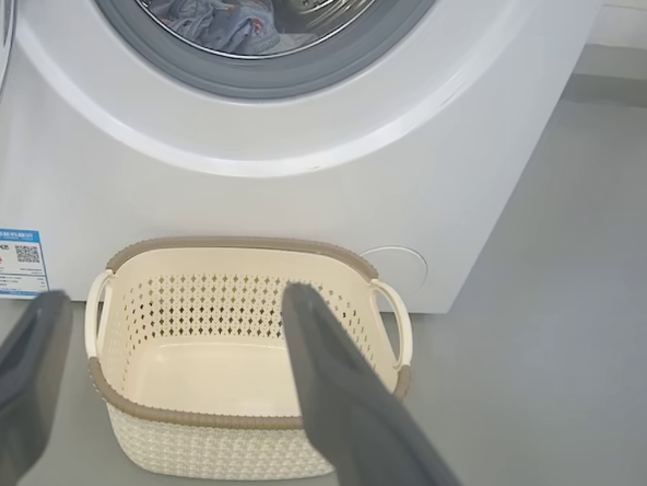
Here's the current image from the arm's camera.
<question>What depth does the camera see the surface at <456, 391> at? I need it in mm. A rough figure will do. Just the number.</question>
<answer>650</answer>
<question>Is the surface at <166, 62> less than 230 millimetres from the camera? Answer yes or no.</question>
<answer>no</answer>
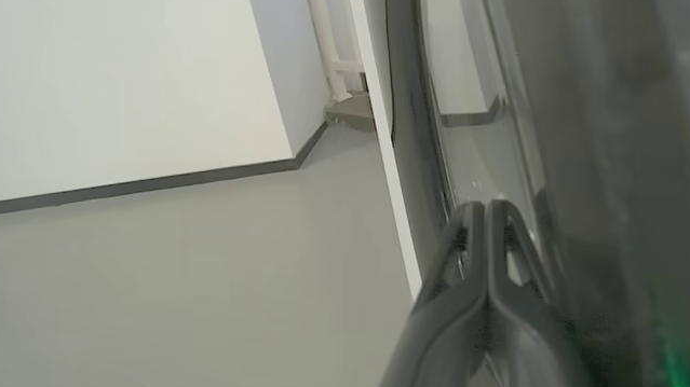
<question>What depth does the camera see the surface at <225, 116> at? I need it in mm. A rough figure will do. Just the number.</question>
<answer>1751</answer>
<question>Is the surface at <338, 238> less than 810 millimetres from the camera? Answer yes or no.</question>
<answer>no</answer>
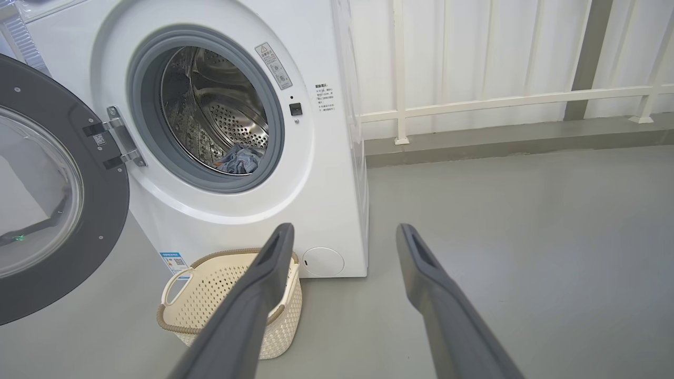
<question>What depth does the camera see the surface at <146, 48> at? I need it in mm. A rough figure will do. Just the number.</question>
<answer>450</answer>
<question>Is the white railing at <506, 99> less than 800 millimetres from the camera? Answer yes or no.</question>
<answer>no</answer>
